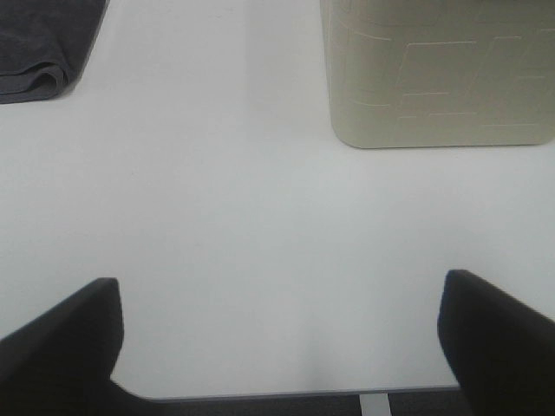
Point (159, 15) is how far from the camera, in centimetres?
53.9 cm
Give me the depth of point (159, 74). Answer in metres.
0.483 m
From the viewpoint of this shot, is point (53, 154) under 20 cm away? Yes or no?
no
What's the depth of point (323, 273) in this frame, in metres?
0.351 m
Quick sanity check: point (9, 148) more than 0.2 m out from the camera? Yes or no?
yes
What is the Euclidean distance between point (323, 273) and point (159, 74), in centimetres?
29.1 cm
